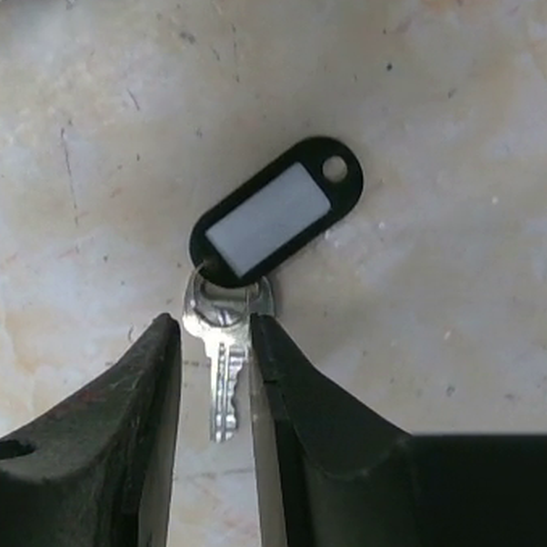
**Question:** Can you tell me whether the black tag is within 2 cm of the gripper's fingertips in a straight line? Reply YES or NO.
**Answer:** NO

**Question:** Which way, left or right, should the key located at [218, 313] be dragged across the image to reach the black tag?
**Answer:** Right

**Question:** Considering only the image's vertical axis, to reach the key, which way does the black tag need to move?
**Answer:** Down

